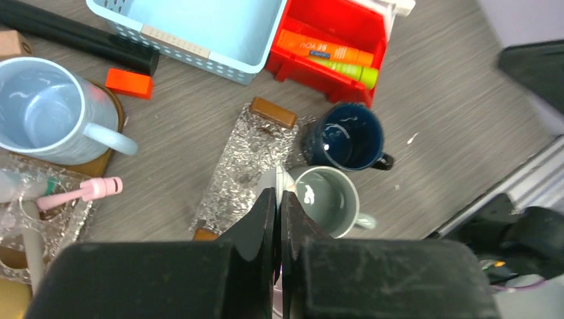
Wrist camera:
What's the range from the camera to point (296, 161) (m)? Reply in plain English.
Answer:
0.435 metres, roughly.
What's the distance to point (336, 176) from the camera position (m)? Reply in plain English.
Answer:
I'd estimate 0.367 metres.
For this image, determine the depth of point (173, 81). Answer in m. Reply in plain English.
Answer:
The camera is 0.407 metres from point (173, 81).
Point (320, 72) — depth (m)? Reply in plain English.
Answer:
Somewhere near 0.378 metres.
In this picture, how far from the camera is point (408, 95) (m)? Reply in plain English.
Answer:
Roughly 0.497 metres from the viewpoint.
